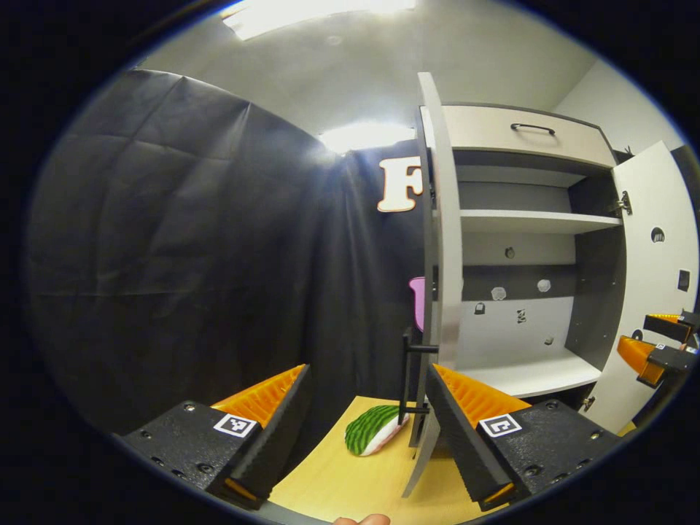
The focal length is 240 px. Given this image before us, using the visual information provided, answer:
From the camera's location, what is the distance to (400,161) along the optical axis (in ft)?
3.398

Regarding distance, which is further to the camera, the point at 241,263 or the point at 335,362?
the point at 335,362

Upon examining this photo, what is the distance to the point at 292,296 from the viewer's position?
0.801 meters

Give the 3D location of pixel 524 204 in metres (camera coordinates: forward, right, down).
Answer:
(0.538, 0.519, -0.203)

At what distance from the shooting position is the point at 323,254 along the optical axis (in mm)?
1023

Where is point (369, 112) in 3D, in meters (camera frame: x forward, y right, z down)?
(1.607, 0.129, -1.454)

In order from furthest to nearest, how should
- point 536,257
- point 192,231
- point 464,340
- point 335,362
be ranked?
point 335,362 > point 464,340 > point 536,257 > point 192,231

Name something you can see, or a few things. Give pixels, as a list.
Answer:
- wooden bench (341, 485)

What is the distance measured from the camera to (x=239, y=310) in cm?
57.0

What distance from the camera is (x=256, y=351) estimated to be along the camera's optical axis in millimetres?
612

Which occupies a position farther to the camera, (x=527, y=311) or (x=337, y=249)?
(x=337, y=249)

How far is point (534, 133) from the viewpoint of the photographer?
309mm

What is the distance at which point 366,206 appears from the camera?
1.128 m

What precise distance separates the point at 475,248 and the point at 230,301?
0.707m

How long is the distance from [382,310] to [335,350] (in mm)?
310

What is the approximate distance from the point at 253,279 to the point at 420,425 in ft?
2.040

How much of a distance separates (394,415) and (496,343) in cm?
39.4

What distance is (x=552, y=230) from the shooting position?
45.3 cm
